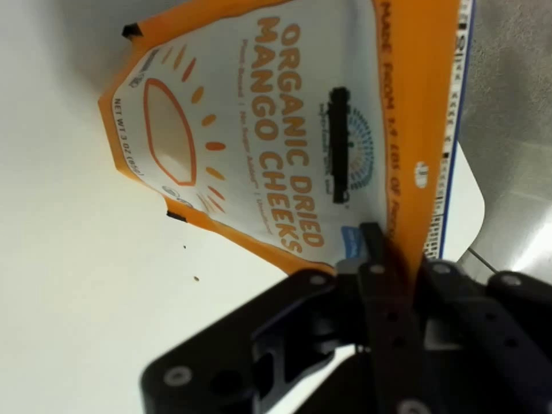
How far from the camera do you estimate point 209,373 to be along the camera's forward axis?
0.283 ft

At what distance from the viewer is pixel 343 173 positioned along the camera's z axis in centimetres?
14.4

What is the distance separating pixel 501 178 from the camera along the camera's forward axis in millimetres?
1967

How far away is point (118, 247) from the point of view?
314 millimetres

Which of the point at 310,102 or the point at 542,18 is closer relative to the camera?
the point at 310,102

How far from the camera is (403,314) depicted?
96 millimetres

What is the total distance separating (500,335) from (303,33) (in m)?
0.10

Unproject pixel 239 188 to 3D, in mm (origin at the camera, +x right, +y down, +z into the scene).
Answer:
(-15, -8, 177)

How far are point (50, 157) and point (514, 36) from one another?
6.495ft

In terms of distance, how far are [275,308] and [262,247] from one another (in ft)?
0.30

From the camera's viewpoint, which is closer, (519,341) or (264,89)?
(519,341)

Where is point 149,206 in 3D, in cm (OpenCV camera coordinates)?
(-9.2, 0.0, 31.6)

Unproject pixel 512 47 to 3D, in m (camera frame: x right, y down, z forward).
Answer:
(1.004, -0.680, 1.736)

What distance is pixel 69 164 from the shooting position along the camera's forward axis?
28.3 centimetres

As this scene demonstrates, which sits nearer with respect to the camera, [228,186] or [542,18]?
[228,186]

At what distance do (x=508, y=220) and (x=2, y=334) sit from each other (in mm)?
2265

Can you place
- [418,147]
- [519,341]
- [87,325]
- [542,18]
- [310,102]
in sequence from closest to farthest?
[519,341], [418,147], [310,102], [87,325], [542,18]

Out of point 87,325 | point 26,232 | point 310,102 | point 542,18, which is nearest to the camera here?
point 310,102

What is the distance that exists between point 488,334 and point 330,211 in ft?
0.25

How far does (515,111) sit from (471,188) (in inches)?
66.35

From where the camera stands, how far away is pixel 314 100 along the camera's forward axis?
138 millimetres

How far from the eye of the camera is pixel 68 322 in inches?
12.28

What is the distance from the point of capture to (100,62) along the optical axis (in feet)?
0.90
